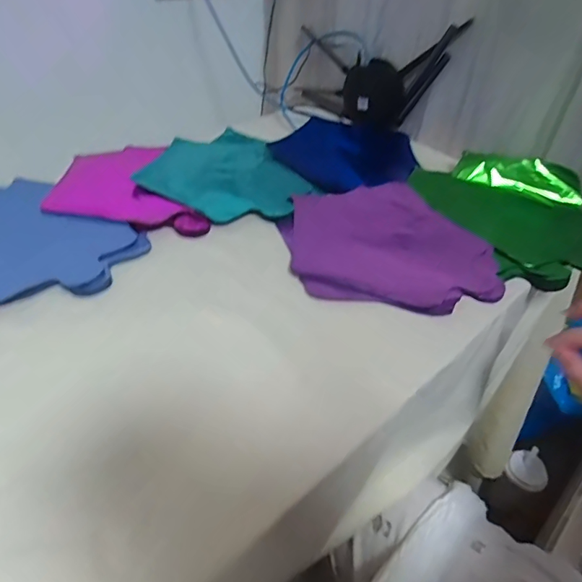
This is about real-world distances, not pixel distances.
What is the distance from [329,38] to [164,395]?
697mm

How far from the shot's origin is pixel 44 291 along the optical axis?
45.8 centimetres

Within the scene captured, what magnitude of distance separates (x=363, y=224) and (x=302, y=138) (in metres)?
0.266

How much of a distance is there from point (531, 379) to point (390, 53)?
661 millimetres

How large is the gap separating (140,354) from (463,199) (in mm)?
518

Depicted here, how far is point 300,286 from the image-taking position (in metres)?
0.497

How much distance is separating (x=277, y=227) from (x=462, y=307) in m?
0.242

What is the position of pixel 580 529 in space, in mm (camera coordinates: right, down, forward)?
(427, 351, 665)

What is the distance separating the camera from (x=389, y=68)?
759 mm

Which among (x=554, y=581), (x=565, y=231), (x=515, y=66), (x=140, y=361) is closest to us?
(x=140, y=361)

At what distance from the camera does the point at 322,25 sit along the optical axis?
840 mm

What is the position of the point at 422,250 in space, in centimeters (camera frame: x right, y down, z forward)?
(16.2, -5.0, 55.9)

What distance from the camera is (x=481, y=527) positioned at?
1.669 ft

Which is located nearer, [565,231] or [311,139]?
[565,231]

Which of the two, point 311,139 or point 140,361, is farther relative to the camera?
point 311,139

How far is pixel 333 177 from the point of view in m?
0.662

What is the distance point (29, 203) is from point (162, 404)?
14.55 inches

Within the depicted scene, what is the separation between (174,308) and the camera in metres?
0.467

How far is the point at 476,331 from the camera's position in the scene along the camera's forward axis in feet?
1.561

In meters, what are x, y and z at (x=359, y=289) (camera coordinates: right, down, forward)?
(0.076, -0.001, 0.497)

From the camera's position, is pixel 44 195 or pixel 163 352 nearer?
pixel 163 352

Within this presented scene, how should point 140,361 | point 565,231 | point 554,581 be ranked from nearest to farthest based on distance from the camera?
1. point 140,361
2. point 554,581
3. point 565,231

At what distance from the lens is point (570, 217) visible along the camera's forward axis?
2.072 feet
